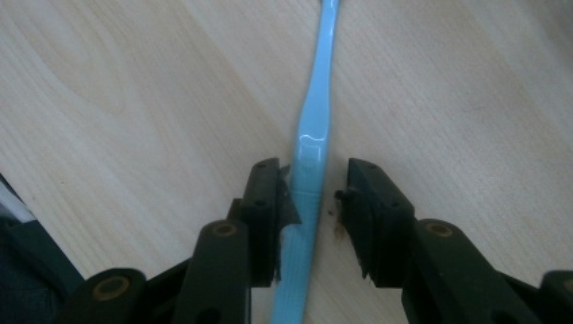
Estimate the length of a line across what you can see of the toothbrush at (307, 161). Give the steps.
Actual size ≈ 1.2 cm
Edges: (294, 160), (325, 164)
Size in pixels = sqrt((325 - 294)^2 + (164 - 160)^2) = 31 px
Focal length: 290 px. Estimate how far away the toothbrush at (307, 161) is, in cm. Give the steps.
Distance from the camera = focal length * actual size / size in pixels = 290 * 1.2 / 31 = 11.2 cm
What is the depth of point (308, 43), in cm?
11.2
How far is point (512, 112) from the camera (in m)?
0.11
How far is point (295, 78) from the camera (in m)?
0.11
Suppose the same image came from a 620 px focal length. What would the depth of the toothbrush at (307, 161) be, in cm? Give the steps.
Distance from the camera = focal length * actual size / size in pixels = 620 * 1.2 / 31 = 24.0 cm
